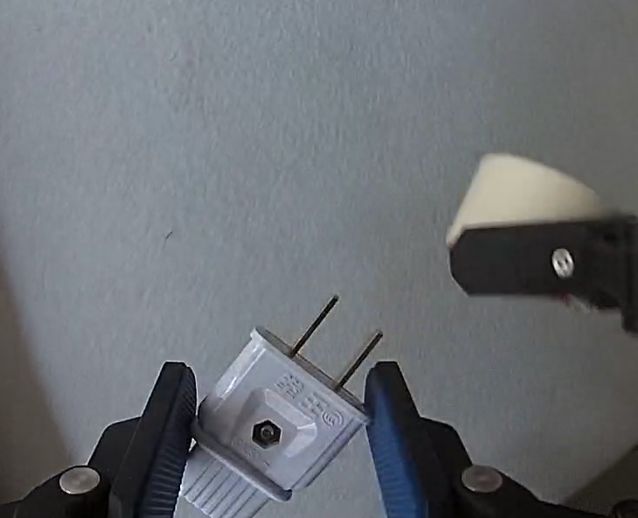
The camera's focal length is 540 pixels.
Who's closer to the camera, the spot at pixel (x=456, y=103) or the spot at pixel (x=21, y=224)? the spot at pixel (x=21, y=224)
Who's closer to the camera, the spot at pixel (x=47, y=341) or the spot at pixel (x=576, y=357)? the spot at pixel (x=47, y=341)
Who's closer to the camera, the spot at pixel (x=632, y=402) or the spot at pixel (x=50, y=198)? the spot at pixel (x=50, y=198)
